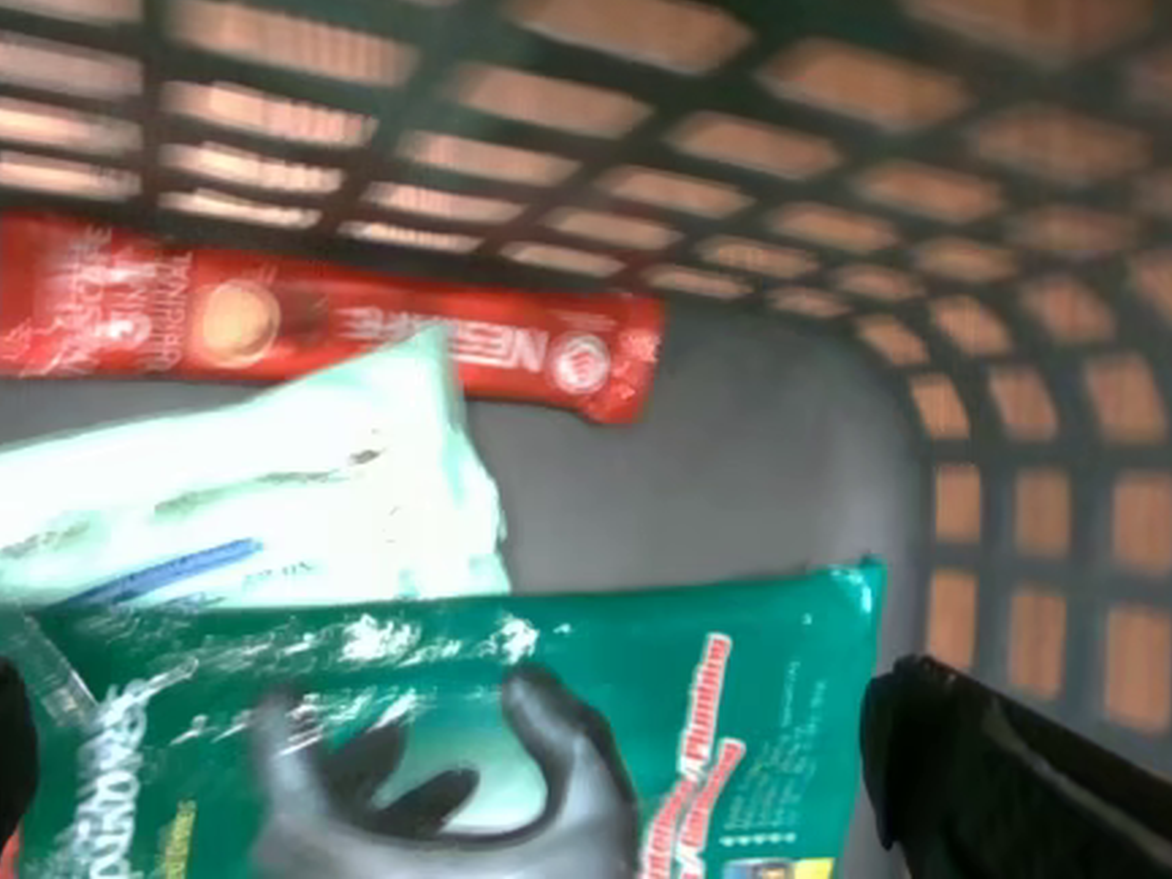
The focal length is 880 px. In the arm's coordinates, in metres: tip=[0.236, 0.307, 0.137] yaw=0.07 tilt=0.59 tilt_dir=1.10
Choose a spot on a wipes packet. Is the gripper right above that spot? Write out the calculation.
Wipes packet: at (305, 497)
Where the gripper would land: (296, 560)
Error right in the picture ≈ 0.002 m
Error up in the picture ≈ 0.014 m
Picture right, in the arm's axes = (cos(yaw), sin(yaw)) = (cos(0.07), sin(0.07)) = (0.998, 0.070)
Picture up, in the arm's axes = (-sin(yaw), cos(yaw)) = (-0.070, 0.998)
Move = error right × picture right + error up × picture up = 0.002 × (0.998, 0.070) + 0.014 × (-0.070, 0.998) = (0.001, 0.014) m
Goal = tip + move = (0.236, 0.307) + (0.001, 0.014) = (0.237, 0.321) m
Length of the move = √(0.001² + 0.014²) = 0.014 m
Lined up (within 0.02 m)? 0.014 < 0.02, so yes
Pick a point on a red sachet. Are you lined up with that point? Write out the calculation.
Red sachet: at (118, 305)
Where the gripper would land: (296, 560)
Error right in the picture ≈ -0.039 m
Error up in the picture ≈ 0.055 m
Picture right, in the arm's axes = (cos(yaw), sin(yaw)) = (cos(0.07), sin(0.07)) = (0.998, 0.070)
Picture up, in the arm's axes = (-sin(yaw), cos(yaw)) = (-0.070, 0.998)
Move = error right × picture right + error up × picture up = -0.039 × (0.998, 0.070) + 0.055 × (-0.070, 0.998) = (-0.043, 0.052) m
Goal = tip + move = (0.236, 0.307) + (-0.043, 0.052) = (0.193, 0.359) m
Length of the move = √((-0.043)² + 0.052²) = 0.067 m
Lined up (within 0.02 m)? 0.067 ≥ 0.02, so no
